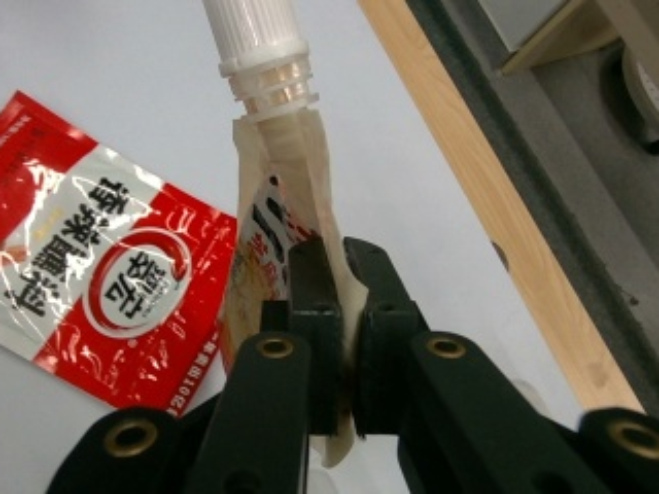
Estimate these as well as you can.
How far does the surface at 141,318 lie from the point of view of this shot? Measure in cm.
About 29 centimetres.

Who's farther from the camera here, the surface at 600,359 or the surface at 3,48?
The surface at 600,359 is further away.

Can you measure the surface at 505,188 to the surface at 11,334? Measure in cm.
I get 47 centimetres.

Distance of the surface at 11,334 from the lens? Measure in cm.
Roughly 26 centimetres.

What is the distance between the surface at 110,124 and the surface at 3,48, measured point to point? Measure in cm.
Just about 10 centimetres.

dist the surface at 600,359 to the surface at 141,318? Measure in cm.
My estimate is 44 centimetres.

